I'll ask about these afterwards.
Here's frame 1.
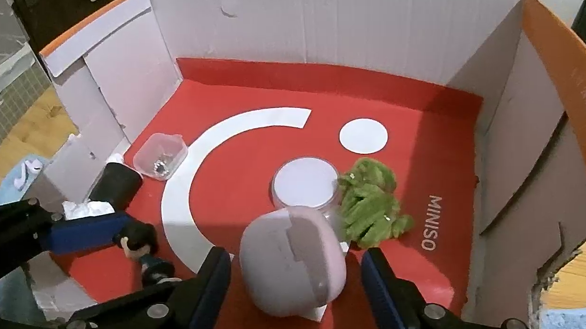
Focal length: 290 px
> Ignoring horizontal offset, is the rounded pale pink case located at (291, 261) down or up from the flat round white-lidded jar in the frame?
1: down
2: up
1
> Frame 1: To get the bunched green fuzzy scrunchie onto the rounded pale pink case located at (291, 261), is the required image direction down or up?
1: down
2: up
1
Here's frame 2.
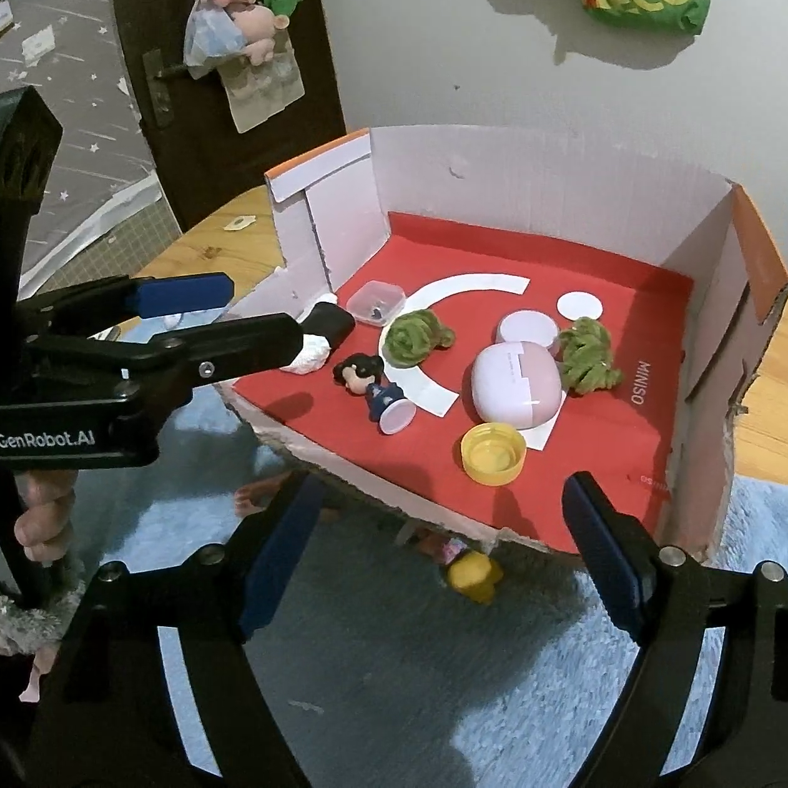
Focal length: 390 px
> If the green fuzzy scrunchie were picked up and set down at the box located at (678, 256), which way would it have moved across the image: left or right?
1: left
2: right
2
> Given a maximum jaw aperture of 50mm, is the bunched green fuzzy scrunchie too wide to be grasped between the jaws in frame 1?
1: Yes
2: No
2
